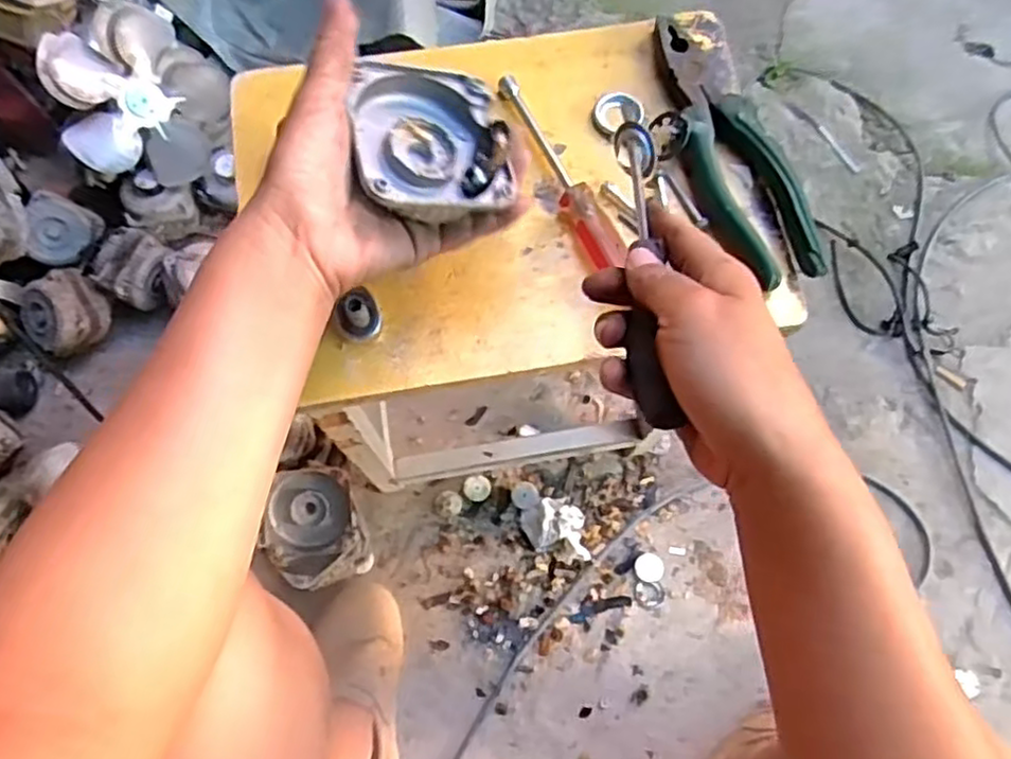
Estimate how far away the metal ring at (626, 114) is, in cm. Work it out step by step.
Edge pixels: (593, 126), (639, 101)
Physical size across the line of sight ≈ 3.5 cm
Size in the image = sqrt((639 - 593)^2 + (126 - 101)^2) = 52 px
Focal length ≈ 730 px
Depth = focal length * physical size / size in the image = 730 * 3.5 / 52 = 49.1 cm
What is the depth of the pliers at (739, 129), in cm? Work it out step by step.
Edge pixels: (680, 13), (811, 278)
Physical size across the line of sight ≈ 18.7 cm
Size in the image = sqrt((811 - 680)^2 + (278 - 13)^2) = 296 px
Depth = focal length * physical size / size in the image = 730 * 18.7 / 296 = 46.1 cm
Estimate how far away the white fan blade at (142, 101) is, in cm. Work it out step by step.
Edge pixels: (38, 78), (230, 79)
Physical size across the line of sight ≈ 22.1 cm
Size in the image = sqrt((230 - 38)^2 + (79 - 78)^2) = 192 px
Depth = focal length * physical size / size in the image = 730 * 22.1 / 192 = 84.0 cm
